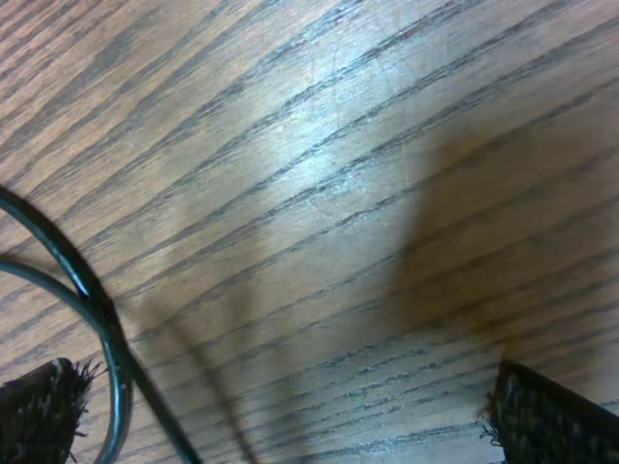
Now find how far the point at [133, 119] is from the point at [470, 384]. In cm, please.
Taking depth into account, the point at [470, 384] and the point at [133, 119] are 10.7 centimetres apart.
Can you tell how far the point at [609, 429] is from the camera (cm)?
As far as I can tell, the point at [609, 429] is 6.5 centimetres from the camera.
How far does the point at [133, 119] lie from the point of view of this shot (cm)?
The distance between the lens and the point at [133, 119] is 10.7 centimetres.
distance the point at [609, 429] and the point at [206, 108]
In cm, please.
The distance from the point at [609, 429] to the point at [206, 108] is 10.0 centimetres.
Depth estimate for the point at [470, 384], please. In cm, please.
The point at [470, 384] is at a depth of 10.2 centimetres.
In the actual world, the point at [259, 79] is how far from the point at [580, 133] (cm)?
The Euclidean distance from the point at [259, 79] to the point at [580, 133] measures 7.0 centimetres.
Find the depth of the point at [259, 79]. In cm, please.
From the lens, the point at [259, 79] is about 9.8 centimetres away.
